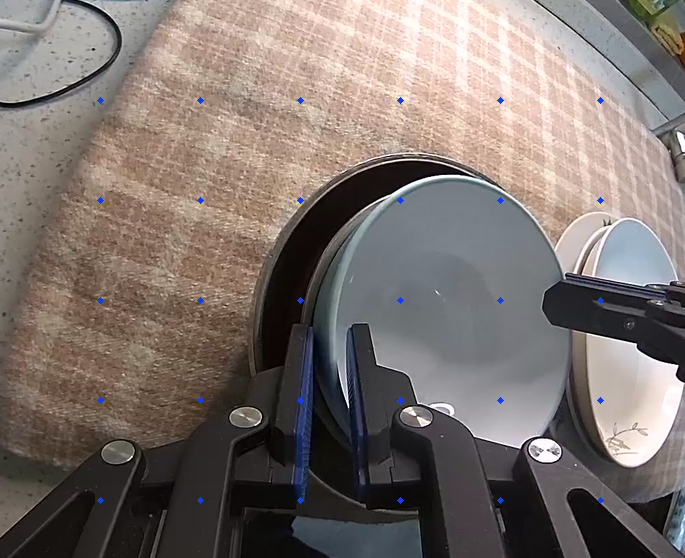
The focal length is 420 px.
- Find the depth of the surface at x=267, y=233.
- 21.1 centimeters.
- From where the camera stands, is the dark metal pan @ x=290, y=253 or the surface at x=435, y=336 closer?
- The dark metal pan @ x=290, y=253.
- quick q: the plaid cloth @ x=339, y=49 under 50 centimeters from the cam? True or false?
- True.
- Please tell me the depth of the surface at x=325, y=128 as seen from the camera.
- 23.3 centimeters.
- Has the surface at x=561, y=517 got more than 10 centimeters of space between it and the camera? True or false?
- False.
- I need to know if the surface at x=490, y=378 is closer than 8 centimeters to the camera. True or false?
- False.
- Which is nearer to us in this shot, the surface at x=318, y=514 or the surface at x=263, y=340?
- The surface at x=263, y=340.
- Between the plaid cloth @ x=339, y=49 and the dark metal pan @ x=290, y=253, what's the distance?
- 17.9 centimeters.
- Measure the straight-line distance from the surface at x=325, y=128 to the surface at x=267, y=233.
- 7.4 centimeters.
